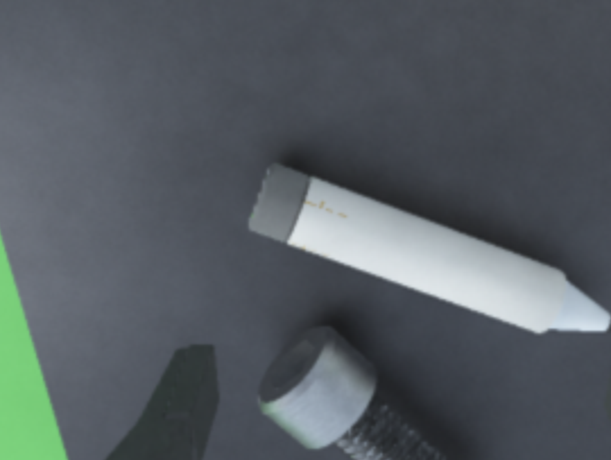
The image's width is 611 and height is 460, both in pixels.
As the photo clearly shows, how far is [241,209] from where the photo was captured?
0.221 meters

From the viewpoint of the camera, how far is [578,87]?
196 mm

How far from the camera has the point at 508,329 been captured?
9.15 inches

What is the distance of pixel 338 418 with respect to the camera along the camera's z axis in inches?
8.45

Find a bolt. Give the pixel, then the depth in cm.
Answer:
[372,436], 22.6 cm

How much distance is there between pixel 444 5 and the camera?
19.0 cm

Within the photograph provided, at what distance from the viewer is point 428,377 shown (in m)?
0.243

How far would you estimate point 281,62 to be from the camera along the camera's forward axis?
0.658 feet

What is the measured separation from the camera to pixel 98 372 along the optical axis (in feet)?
0.826

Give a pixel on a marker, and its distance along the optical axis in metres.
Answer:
[422, 254], 0.202 metres
